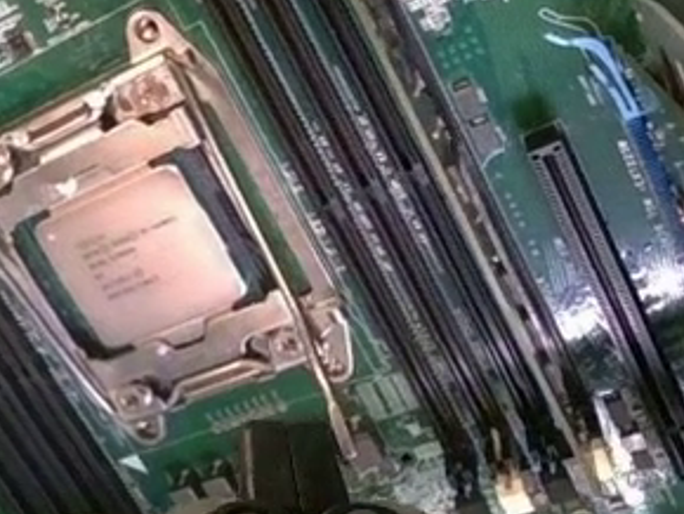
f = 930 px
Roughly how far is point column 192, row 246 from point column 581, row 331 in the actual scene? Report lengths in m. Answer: Around 0.093 m
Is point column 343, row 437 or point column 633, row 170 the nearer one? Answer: Point column 633, row 170
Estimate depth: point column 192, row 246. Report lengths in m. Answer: Around 0.217 m
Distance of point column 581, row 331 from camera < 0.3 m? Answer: Yep
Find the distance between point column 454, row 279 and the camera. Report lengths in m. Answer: Around 0.220 m
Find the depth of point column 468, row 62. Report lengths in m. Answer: Around 0.201 m
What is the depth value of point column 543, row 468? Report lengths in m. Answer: Around 0.228 m
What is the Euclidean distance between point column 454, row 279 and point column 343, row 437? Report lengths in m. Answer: Around 0.054 m
